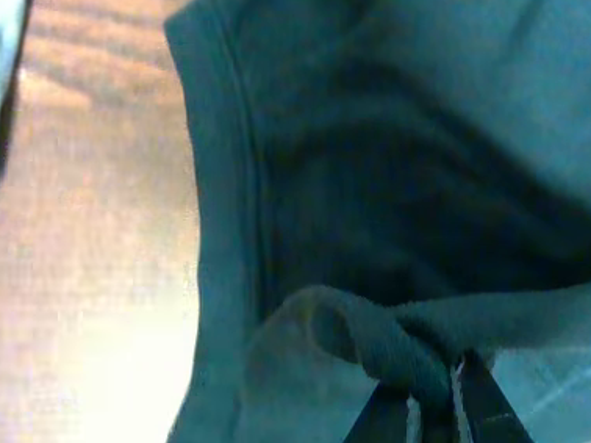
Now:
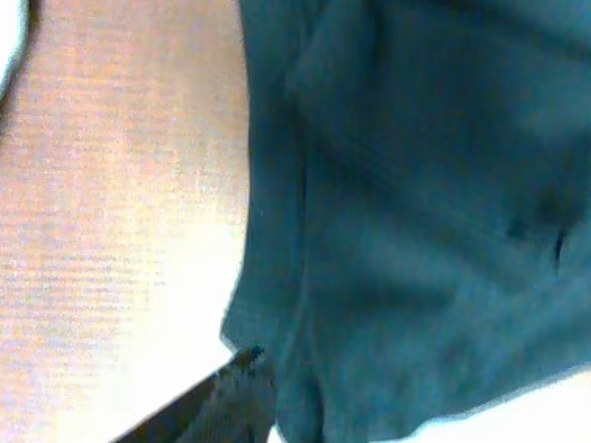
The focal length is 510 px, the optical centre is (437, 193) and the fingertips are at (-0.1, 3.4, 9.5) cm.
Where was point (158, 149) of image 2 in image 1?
[111, 274]
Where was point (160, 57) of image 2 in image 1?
[117, 191]
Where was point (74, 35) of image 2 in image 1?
[38, 173]
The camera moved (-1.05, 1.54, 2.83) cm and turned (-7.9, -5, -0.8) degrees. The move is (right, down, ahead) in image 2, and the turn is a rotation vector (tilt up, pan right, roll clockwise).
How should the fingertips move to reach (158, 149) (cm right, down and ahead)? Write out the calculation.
Match in image 1: (111, 274)
Lens distortion: small
Corrected for the turn = (111, 274) rotated by (7.9, 5, 0.8) degrees = (173, 197)
Shift in y = 197 − 149 = 48 px
Pixels from centre = 197 − 193 = 4 px
Depth = (focal length × move down − pixels from centre × move ahead) ÷ shift = (510 × 1.54 − 4 × 2.83) ÷ 48 = (785.4 − 11.32) ÷ 48 = 774.08 ÷ 48 = 16.1 cm
Right of the camera = (x − centre x) × depth ÷ focal length = (158 − 437) × 16.1 ÷ 510 = -8.8 cm
Down from the camera = (y − centre y) × depth ÷ focal length = (149 − 193) × 16.1 ÷ 510 = -1.4 cm
Offset = (right, down, depth) − fingertips = (-8.8, -1.4, 16.1) − (-0.1, 3.4, 9.5) = (-8.7, -4.8, 6.6) cm
Would closing now pinch that exact spot? no
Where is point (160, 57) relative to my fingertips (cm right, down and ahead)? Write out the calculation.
Match in image 1: (117, 191)
Lens distortion: small
Corrected for the turn = (117, 191) rotated by (7.9, 5, 0.8) degrees = (174, 118)
Shift in y = 118 − 57 = 61 px
Pixels from centre = 118 − 193 = -75 px
Depth = (focal length × move down − pixels from centre × move ahead) ÷ shift = (510 × 1.54 − (-75) × 2.83) ÷ 61 = (785.4 − (-212.25)) ÷ 61 = 997.65 ÷ 61 = 16.4 cm
Right of the camera = (x − centre x) × depth ÷ focal length = (160 − 437) × 16.4 ÷ 510 = -8.9 cm
Down from the camera = (y − centre y) × depth ÷ focal length = (57 − 193) × 16.4 ÷ 510 = -4.4 cm
Offset = (right, down, depth) − fingertips = (-8.9, -4.4, 16.4) − (-0.1, 3.4, 9.5) = (-8.8, -7.8, 6.9) cm
Would closing now pinch that exact spot? no
